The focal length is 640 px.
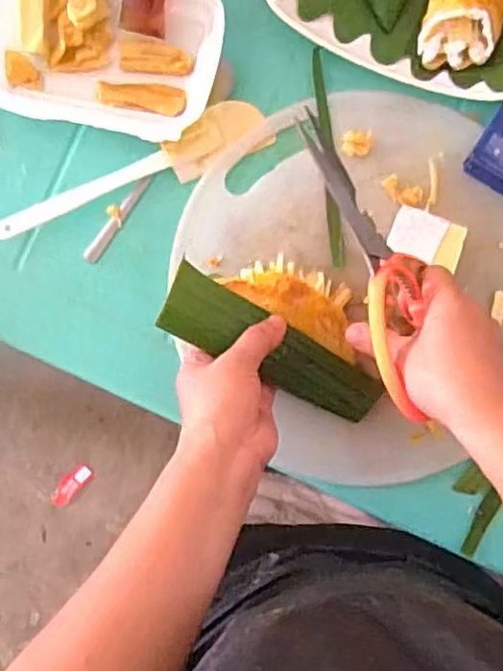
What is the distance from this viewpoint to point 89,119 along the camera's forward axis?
1.741ft

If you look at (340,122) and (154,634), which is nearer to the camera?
(154,634)

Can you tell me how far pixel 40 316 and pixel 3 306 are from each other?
33 mm

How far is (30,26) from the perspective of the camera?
0.525 metres

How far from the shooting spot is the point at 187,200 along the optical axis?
52.7 cm

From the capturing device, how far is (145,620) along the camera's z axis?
0.336m

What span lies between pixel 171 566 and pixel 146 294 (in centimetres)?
24.3

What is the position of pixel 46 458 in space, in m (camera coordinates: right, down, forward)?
(-0.397, 0.241, 1.268)

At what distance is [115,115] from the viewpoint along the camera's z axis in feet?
1.740

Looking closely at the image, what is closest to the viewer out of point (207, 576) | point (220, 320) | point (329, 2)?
point (207, 576)

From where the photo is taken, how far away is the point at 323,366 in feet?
1.573

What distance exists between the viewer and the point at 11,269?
542mm

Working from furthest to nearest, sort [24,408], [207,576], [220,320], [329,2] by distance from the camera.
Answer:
[24,408] > [329,2] > [220,320] > [207,576]

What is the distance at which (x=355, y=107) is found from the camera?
0.515m

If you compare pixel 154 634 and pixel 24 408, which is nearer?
pixel 154 634

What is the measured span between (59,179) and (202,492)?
0.303 m

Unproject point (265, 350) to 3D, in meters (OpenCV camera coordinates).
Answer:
(0.010, 0.011, 0.442)

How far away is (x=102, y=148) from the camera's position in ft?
1.755

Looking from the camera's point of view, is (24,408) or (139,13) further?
(24,408)

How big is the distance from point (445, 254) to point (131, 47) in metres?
0.302

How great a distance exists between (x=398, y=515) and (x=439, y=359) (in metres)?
0.181

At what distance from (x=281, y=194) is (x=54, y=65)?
215mm

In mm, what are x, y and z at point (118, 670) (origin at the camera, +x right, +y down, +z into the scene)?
(-66, 168, 319)
